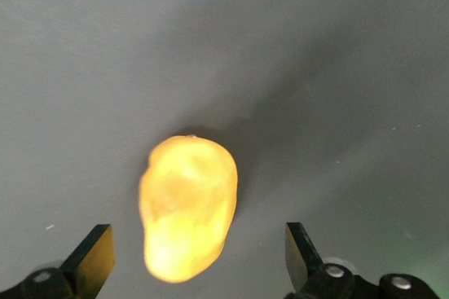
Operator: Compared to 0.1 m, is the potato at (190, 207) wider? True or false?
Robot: false
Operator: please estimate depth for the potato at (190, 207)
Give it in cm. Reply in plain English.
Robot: In this image, the depth of the potato at (190, 207) is roughly 18 cm.
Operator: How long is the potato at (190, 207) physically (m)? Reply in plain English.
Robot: The length of the potato at (190, 207) is about 0.09 m.
